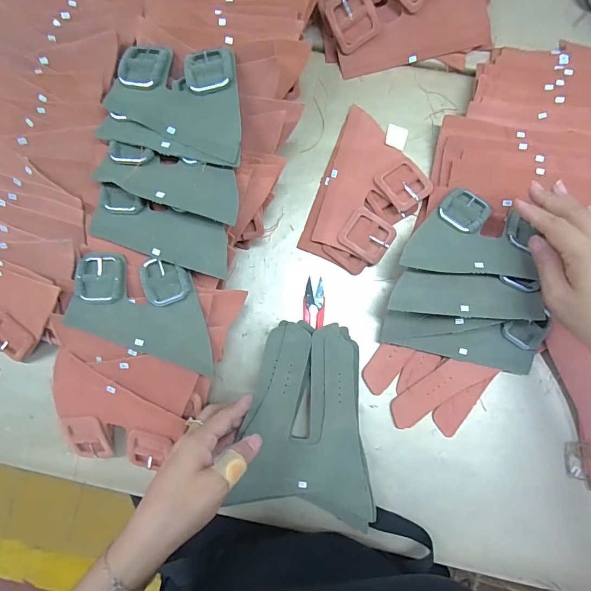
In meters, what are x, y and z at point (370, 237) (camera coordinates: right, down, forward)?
(0.079, -0.062, 0.387)

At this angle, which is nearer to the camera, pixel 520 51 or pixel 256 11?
pixel 256 11

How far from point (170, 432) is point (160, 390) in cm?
4.5

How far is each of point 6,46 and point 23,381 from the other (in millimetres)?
350

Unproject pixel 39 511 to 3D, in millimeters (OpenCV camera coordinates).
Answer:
(-742, 625, 1058)

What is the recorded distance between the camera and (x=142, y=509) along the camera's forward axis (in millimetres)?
266

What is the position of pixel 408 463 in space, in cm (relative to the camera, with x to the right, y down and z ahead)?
(11.8, 17.5, 38.0)

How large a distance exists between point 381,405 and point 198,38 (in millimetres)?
413

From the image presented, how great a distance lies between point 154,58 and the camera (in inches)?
13.48

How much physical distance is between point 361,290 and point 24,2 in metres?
0.475

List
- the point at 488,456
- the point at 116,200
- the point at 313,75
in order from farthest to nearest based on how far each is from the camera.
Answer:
the point at 313,75
the point at 488,456
the point at 116,200

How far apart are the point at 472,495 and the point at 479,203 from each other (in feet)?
0.989

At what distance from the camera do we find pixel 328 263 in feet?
1.322

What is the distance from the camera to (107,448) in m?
0.377

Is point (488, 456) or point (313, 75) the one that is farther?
point (313, 75)

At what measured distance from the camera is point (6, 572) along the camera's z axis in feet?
3.442

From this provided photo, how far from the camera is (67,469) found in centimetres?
38.7

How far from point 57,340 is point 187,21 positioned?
0.346m

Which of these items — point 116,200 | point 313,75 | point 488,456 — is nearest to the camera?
point 116,200

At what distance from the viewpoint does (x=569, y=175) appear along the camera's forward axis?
1.221 feet

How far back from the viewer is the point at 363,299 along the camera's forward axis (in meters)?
0.402

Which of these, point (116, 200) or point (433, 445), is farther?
point (433, 445)

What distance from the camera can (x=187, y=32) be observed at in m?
0.357
